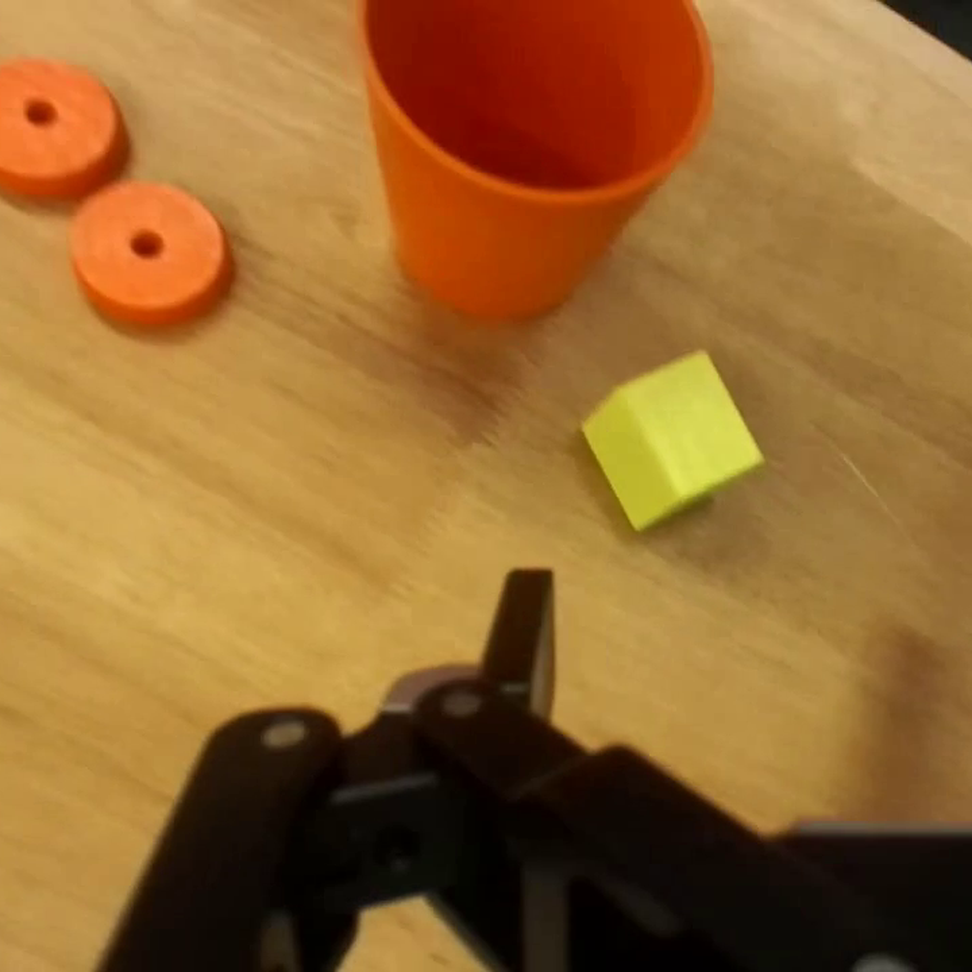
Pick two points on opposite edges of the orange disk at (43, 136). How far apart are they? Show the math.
Physical span ≈ 3.7 cm
Edge pixels: (43, 61), (43, 197)
Apparent span = 197 - 61 = 136 px
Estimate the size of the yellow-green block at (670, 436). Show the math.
Physical span ≈ 4.0 cm
Edge pixels: (605, 472), (734, 403)
Apparent span = √((734 - 605)² + (472 - 403)²) = 146 px
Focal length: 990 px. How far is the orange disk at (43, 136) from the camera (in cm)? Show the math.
Distance = focal length · physical span / apparent span = 990 · 3.7 / 136 = 26.9 cm
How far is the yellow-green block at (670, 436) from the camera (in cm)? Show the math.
Distance = focal length · physical span / apparent span = 990 · 4.0 / 146 = 27.1 cm
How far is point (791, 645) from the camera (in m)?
0.286
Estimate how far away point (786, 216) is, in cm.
32.3
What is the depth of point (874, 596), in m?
0.298
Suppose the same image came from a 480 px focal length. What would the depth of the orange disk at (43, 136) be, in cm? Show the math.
Distance = focal length · physical span / apparent span = 480 · 3.7 / 136 = 13.1 cm
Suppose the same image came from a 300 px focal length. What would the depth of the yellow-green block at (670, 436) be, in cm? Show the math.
Distance = focal length · physical span / apparent span = 300 · 4.0 / 146 = 8.2 cm
